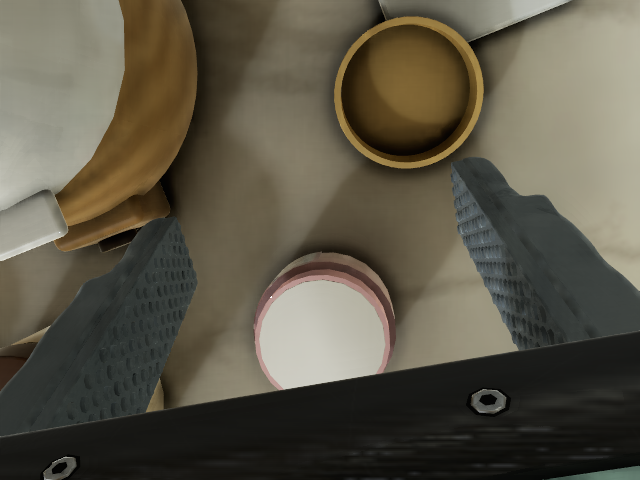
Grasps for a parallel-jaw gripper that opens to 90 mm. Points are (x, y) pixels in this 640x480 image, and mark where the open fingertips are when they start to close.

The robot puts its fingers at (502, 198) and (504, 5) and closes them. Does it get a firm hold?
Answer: No

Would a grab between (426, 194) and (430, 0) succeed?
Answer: Yes

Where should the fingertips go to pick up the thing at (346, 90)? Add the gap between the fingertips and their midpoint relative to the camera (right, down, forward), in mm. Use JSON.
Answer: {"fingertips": [[323, 55], [487, 145]], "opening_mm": 82, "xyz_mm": [37, -61, 263]}

